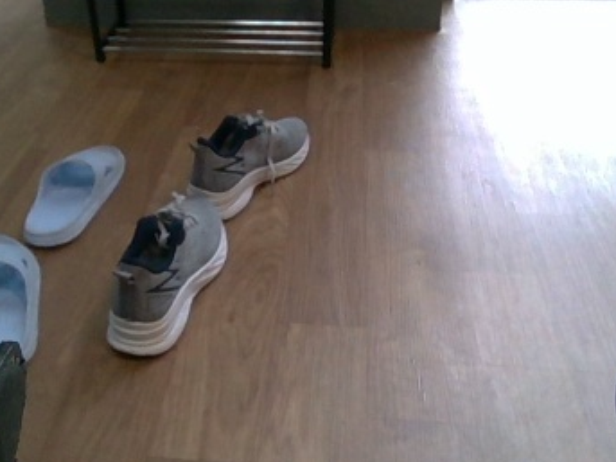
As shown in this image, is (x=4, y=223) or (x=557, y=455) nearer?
(x=557, y=455)

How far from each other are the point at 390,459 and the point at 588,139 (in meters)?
0.80

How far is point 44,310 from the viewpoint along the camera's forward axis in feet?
2.87

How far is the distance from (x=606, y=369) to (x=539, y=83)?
0.83 metres

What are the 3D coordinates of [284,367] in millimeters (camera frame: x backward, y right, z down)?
(-807, -27, 153)

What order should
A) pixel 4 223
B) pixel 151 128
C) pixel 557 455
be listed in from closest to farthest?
1. pixel 557 455
2. pixel 4 223
3. pixel 151 128

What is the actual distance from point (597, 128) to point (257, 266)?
28.81 inches

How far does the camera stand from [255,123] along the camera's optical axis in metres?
1.02

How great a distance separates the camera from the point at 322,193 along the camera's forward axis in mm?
1113

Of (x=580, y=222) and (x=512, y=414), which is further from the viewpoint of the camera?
(x=580, y=222)

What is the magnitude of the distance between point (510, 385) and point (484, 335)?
0.08m

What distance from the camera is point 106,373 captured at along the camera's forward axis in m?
0.79

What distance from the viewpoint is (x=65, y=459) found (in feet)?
2.29

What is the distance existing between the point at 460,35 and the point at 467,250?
916 mm

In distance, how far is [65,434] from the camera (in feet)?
2.37

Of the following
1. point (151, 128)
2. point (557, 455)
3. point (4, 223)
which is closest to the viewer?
point (557, 455)

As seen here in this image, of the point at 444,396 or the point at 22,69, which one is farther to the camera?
the point at 22,69

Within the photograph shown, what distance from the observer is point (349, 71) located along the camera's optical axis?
1.54 m

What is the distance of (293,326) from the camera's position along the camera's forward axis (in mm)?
862

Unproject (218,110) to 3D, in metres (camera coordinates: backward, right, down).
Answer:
(-1.358, -0.172, -0.231)

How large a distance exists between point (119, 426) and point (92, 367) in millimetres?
94

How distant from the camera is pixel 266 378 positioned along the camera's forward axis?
2.596 feet

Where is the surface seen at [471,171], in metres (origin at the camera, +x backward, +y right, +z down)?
(-1.176, 0.264, -0.097)
